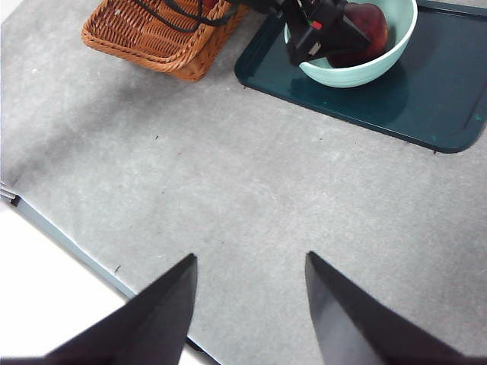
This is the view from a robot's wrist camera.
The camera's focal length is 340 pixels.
Depth reading at the plum located at <364, 23> in mm?
Answer:
313 millimetres
Is moving up or moving down in the wrist cam view what aims the gripper at the plum located at <364, 23>?
Answer:
up
How far laterally do the gripper fingers have to travel to be aligned with the plum located at <364, 23> in mm?
Answer:
right 104 millimetres
